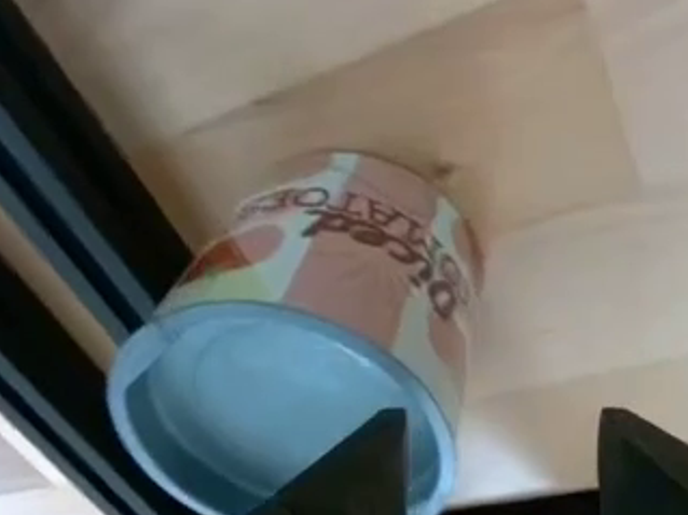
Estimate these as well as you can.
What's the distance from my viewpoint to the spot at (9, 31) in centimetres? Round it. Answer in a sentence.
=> The spot at (9, 31) sits 15 centimeters from the camera.
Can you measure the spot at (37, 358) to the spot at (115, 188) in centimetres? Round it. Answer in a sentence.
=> The actual distance between the spot at (37, 358) and the spot at (115, 188) is close to 7 centimeters.
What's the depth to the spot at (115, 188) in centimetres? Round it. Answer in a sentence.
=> Judging by eye, the spot at (115, 188) is 17 centimeters from the camera.
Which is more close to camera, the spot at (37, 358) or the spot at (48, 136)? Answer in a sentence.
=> Checking the spot at (37, 358) against the spot at (48, 136), the one with less depth is the spot at (48, 136).
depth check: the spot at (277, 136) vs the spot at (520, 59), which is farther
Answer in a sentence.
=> Comparing how far the spot at (277, 136) and the spot at (520, 59) are from the camera, the farther is the spot at (277, 136).
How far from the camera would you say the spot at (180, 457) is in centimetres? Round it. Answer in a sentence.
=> The estimated depth of the spot at (180, 457) from the camera is 15 centimeters.
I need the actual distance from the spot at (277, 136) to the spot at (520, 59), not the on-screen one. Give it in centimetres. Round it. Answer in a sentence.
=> The spot at (520, 59) lies at a distance from the spot at (277, 136) of about 6 centimeters.
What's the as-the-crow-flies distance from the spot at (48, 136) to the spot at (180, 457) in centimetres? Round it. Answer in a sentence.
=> A string stretched from the spot at (48, 136) to the spot at (180, 457) would measure 8 centimeters.
